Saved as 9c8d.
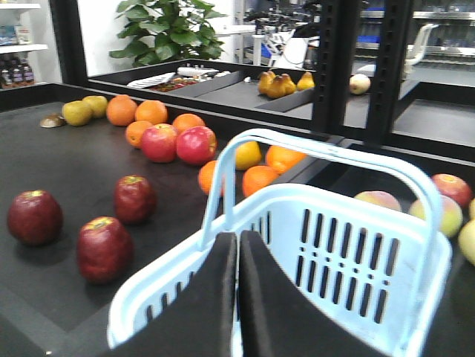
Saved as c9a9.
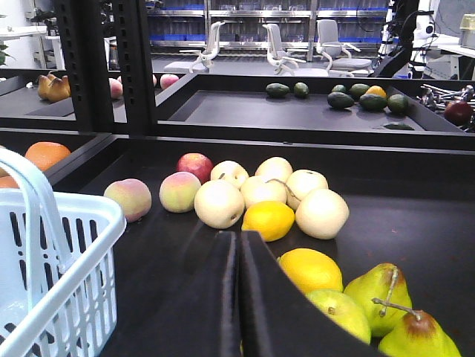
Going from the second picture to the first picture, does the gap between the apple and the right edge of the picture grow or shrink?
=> grow
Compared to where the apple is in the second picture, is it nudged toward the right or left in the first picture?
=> left
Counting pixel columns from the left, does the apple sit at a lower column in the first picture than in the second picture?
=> yes
